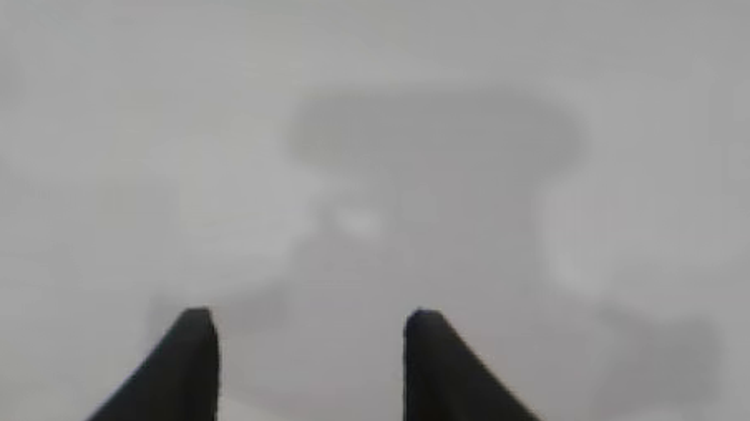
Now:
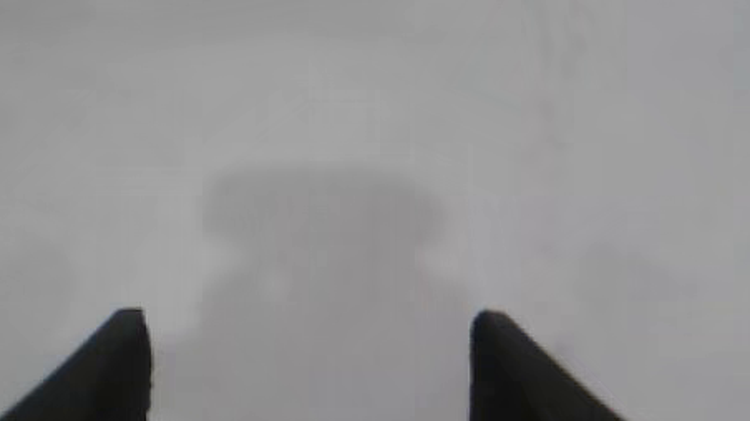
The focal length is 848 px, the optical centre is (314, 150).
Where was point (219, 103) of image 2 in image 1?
out of view
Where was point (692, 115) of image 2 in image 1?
out of view
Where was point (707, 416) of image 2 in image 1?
out of view
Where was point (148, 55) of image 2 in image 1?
out of view
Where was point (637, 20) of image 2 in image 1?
out of view
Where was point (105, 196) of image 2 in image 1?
out of view
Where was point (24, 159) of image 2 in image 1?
out of view
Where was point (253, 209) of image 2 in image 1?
out of view
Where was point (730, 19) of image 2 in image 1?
out of view
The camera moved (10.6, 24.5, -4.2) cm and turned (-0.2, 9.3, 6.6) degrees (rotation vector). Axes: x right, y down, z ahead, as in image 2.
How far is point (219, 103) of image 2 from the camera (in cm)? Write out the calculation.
Same point in image 1: out of view, so can't triangulate
Depth by eye ≈ 30.6 cm
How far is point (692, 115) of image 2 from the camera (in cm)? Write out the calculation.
Same point in image 1: out of view, so can't triangulate
Depth by eye ≈ 30.4 cm
